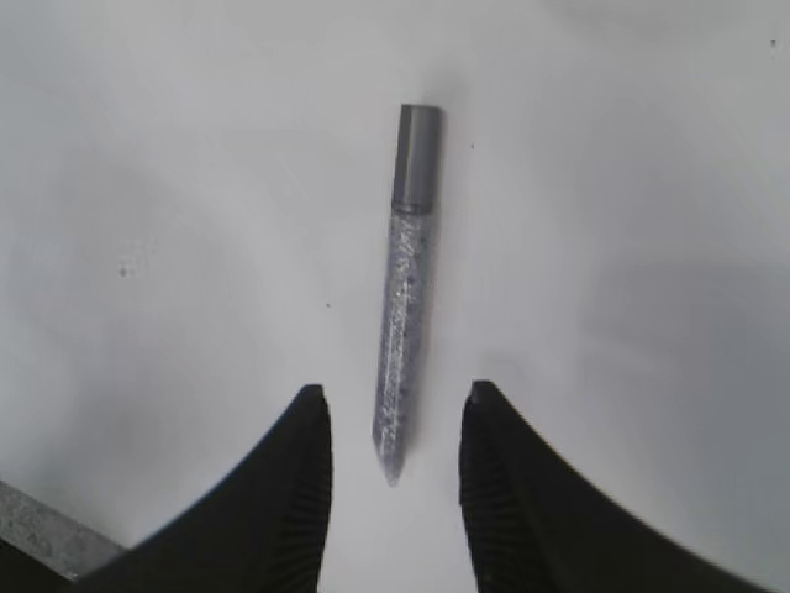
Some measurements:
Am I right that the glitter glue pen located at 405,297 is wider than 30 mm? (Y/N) N
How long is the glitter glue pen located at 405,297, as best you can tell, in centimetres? 13.7 cm
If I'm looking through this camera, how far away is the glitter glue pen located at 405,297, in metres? 0.200 m
